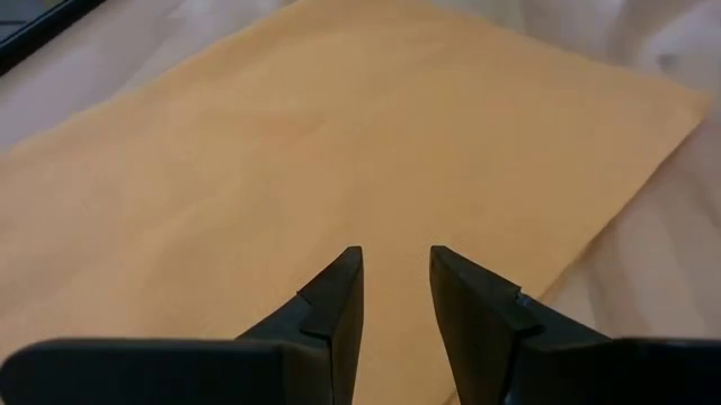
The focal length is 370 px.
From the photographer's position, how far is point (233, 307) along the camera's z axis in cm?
19.2

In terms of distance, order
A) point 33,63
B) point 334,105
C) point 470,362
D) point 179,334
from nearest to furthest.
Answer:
point 470,362, point 179,334, point 334,105, point 33,63

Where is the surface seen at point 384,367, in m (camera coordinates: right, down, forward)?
(0.010, 0.073, 0.165)

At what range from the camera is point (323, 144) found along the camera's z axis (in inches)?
10.50

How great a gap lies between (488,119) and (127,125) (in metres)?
0.297

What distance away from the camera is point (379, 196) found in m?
0.229

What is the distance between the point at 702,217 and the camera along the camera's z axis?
0.197 metres

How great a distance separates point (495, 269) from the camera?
0.190 meters

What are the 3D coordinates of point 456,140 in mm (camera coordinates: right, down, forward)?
(65, -46, 254)

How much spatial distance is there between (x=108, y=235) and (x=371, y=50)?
0.870ft

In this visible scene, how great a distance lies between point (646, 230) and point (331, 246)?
0.172 metres

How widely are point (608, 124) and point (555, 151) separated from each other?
0.161 feet

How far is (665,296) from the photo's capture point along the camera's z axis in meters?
0.172

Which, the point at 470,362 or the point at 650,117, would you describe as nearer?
the point at 470,362

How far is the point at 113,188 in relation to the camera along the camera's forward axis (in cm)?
26.1

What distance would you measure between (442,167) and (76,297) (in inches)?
9.13

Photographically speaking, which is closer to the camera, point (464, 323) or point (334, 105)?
point (464, 323)

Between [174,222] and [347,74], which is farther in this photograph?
[347,74]

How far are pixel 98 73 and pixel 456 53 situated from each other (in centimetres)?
36.4

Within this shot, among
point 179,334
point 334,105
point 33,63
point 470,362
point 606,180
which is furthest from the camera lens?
point 33,63

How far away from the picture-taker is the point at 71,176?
27.5 centimetres

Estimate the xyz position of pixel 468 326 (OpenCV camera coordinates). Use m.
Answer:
(0.023, 0.027, 0.080)

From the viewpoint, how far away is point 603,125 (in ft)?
0.819
